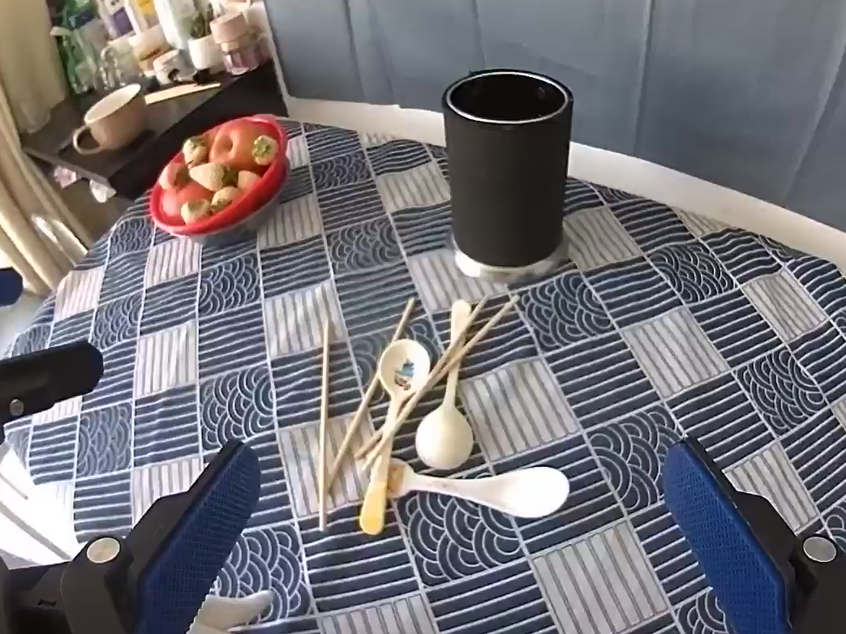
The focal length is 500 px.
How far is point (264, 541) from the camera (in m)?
0.314
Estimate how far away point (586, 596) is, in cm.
28.0
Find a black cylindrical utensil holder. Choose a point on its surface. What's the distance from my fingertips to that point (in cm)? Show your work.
Where the fingertips would meet: at (459, 442), depth ≈ 12.9 cm
Black cylindrical utensil holder: at (508, 168), depth ≈ 37.5 cm
Forward = object depth - fingertip depth = 37.5 - 12.9 = 24.6 cm
Right of the fingertips ≈ 4.0 cm
Down from the fingertips ≈ -14.2 cm
Total distance = √(forward² + right² + down²) = √(24.6² + 4.0² + (-14.2)²) = 28.7 cm
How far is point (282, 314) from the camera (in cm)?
45.4
